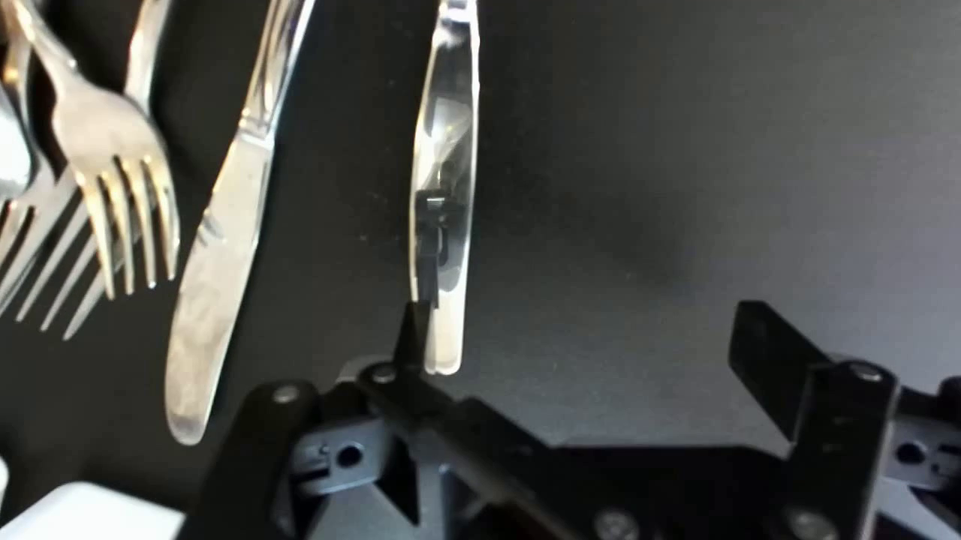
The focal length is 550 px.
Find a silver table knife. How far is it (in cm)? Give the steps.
Location: (445, 139)
Endpoints: (411, 184), (474, 188)
Size in pixels = √((474 - 411)² + (188 - 184)²) = 63 px
True size ≈ 1.9 cm
Distance = focal length × true size / size in pixels = 550 × 1.9 / 63 = 16.6 cm
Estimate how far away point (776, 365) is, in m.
0.137
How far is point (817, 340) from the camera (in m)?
0.194
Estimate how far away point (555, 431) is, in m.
0.204
